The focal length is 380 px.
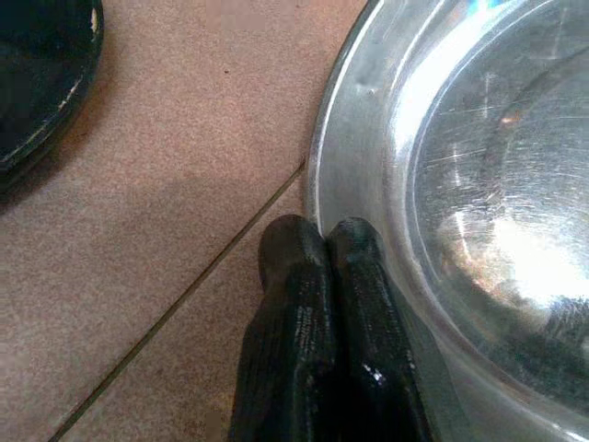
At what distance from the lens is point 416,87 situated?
0.424 feet

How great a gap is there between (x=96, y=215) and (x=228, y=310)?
0.153 feet

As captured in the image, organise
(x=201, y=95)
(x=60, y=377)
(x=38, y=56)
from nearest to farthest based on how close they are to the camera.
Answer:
(x=60, y=377) < (x=38, y=56) < (x=201, y=95)

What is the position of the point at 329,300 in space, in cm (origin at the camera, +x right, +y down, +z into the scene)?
(0.6, 1.4, 6.6)

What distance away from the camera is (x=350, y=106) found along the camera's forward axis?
126 mm

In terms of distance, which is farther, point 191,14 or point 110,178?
point 191,14

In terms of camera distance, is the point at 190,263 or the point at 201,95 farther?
the point at 201,95

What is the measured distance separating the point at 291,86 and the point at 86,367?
11.4cm

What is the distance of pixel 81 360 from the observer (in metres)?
0.089

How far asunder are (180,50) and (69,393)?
0.117 metres

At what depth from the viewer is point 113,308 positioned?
9.6 centimetres

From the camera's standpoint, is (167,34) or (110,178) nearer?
(110,178)

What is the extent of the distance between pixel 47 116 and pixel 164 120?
0.110 feet

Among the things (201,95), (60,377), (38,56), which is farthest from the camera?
(201,95)

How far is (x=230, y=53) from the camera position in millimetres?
143

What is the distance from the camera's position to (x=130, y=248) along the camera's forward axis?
0.339ft

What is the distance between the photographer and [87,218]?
104 mm

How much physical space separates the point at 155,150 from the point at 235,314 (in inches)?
2.28

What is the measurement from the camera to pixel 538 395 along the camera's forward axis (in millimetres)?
97

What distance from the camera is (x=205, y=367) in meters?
0.096

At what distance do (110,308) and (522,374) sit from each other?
0.363 feet

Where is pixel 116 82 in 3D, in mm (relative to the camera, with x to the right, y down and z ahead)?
(-61, -47, 124)

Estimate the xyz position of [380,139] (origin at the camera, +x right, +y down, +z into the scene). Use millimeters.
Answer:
(29, -28, 126)
